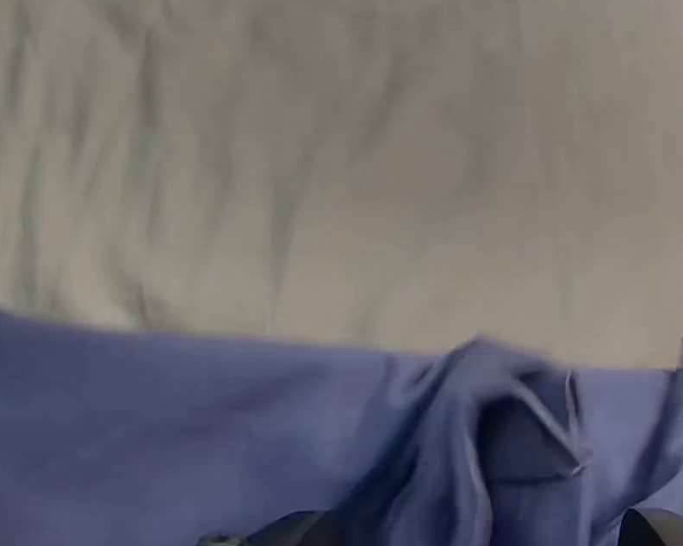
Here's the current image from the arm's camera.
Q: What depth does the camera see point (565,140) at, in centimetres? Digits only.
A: 23.2
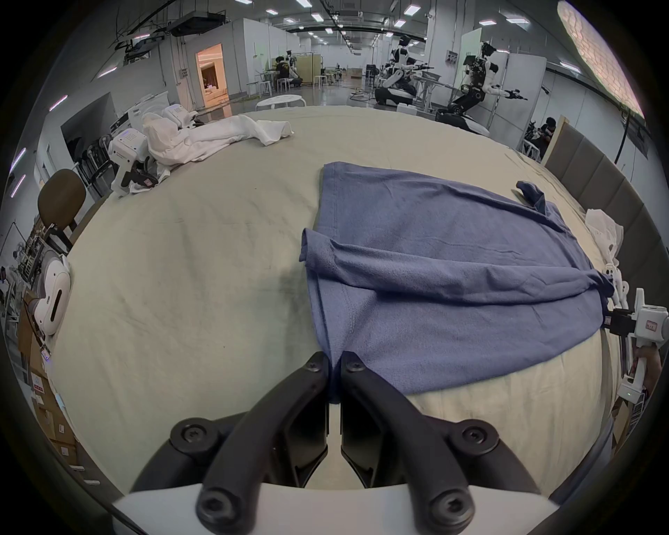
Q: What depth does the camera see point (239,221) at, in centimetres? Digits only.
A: 22.4
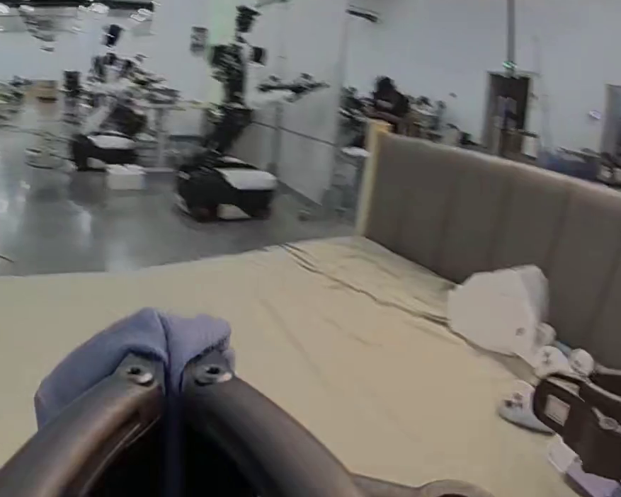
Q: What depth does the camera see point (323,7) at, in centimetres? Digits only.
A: 272.2
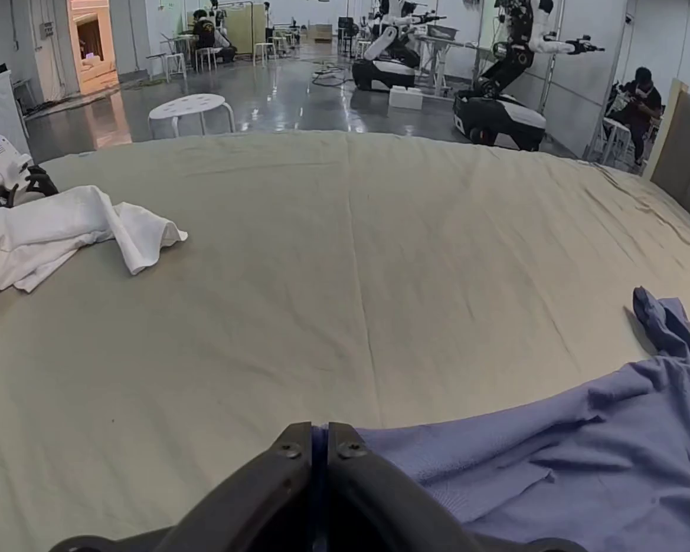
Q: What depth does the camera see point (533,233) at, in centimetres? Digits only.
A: 45.4
